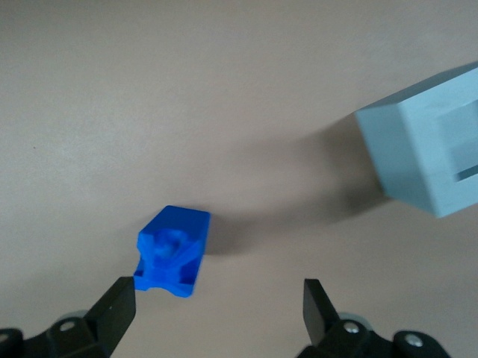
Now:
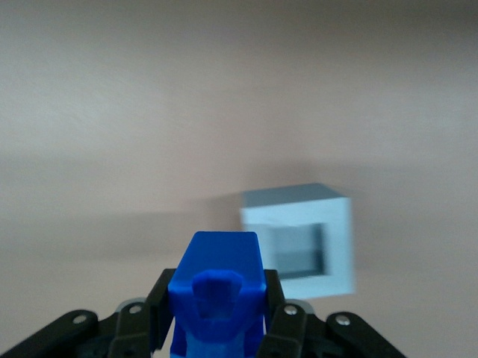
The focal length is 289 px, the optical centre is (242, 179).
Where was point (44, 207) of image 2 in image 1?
[148, 198]
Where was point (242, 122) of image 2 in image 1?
[337, 30]
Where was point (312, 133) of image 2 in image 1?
[422, 15]
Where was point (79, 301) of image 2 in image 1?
[214, 291]
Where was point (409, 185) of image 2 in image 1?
out of view
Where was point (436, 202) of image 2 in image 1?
out of view
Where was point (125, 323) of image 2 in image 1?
on the gripper
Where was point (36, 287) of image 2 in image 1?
hidden
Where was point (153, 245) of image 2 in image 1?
[277, 204]
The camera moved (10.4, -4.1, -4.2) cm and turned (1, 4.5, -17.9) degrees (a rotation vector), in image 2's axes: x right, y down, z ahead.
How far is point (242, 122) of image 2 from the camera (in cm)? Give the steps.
In image 1: (337, 30)
Lens distortion: small
With the camera's turn undone = (337, 30) rotated by (-1, -4.5, 17.9) degrees = (351, 72)
Parallax in x = 351 - 242 = 109 px
Pixels from centre = 351 - 242 = 109 px
Depth = (focal length * move right - pixels from centre * move ahead) / parallax = (289 * 10.4 - 109 * (-4.2)) / 109 = (3005.6 - (-457.8)) / 109 = 3463.4 / 109 = 31.8 cm
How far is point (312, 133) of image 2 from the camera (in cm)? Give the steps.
In image 1: (422, 15)
Lens distortion: small
With the camera's turn undone = (422, 15) rotated by (-1, -4.5, 17.9) degrees = (429, 85)
Parallax in x = 429 - 312 = 117 px
Pixels from centre = 429 - 242 = 187 px
Depth = (focal length * move right - pixels from centre * move ahead) / parallax = (289 * 10.4 - 187 * (-4.2)) / 117 = (3005.6 - (-785.4)) / 117 = 3791 / 117 = 32.4 cm
